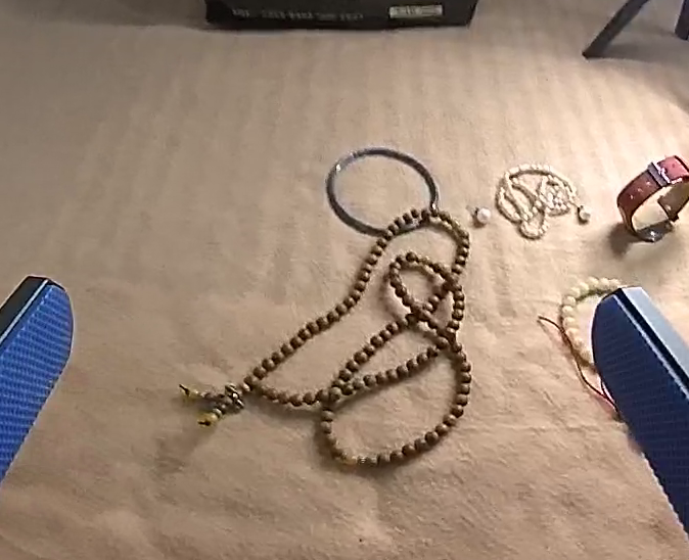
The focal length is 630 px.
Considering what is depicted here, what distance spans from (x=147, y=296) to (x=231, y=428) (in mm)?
92

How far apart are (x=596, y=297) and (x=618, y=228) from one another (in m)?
0.060

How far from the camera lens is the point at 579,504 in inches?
11.53

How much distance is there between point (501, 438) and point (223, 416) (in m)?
0.139

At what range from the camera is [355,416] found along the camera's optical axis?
12.54 inches

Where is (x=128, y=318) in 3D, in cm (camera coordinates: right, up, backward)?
(-11.9, -2.5, -33.9)

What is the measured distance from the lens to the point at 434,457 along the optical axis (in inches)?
12.08

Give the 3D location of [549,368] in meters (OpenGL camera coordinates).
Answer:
(0.112, -0.053, -0.336)

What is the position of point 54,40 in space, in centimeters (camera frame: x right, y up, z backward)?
(-24.7, 19.1, -46.3)

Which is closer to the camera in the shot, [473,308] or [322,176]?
[473,308]

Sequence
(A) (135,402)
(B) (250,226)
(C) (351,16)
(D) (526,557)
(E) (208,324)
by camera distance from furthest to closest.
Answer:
1. (C) (351,16)
2. (B) (250,226)
3. (E) (208,324)
4. (A) (135,402)
5. (D) (526,557)

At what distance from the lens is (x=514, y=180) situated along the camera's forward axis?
411 millimetres

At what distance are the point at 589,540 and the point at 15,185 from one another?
0.402 meters

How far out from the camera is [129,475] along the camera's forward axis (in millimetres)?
292

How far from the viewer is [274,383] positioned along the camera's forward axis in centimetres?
32.5

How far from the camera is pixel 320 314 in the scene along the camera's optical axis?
13.82 inches

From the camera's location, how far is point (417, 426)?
31.7cm

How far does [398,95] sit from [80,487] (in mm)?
343

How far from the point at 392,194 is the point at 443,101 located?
0.103 meters

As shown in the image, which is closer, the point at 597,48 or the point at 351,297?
the point at 351,297

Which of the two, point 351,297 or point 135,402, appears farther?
point 351,297

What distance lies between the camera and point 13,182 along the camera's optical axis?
382mm

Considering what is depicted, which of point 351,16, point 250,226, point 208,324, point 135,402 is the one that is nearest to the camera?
point 135,402
